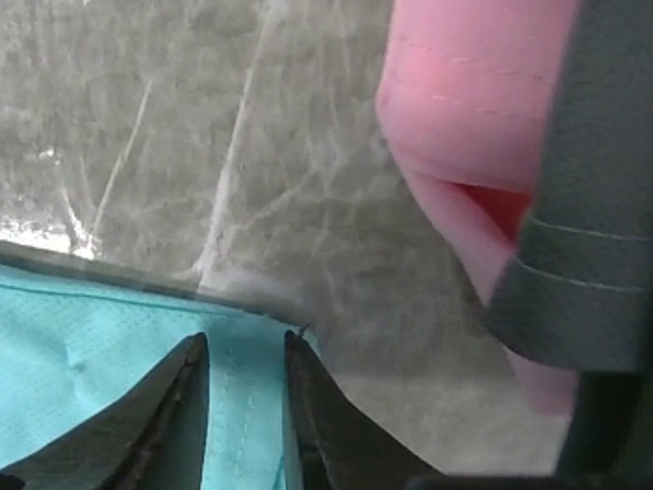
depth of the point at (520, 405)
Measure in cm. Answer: Approximately 16.4 centimetres.
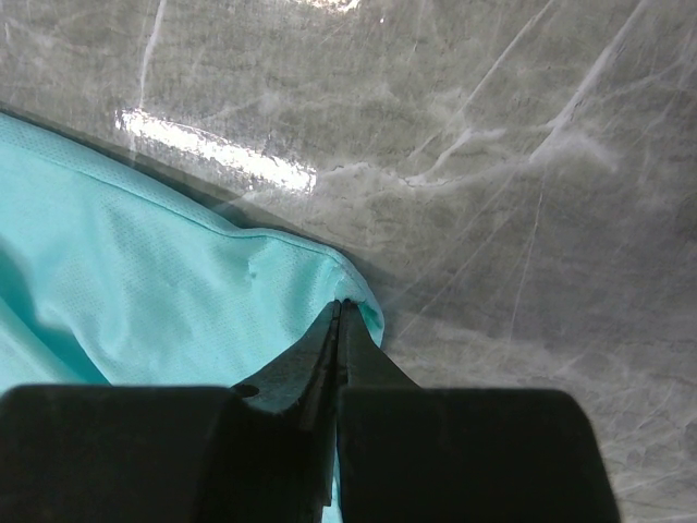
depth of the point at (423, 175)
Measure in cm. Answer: Approximately 13.4 centimetres.
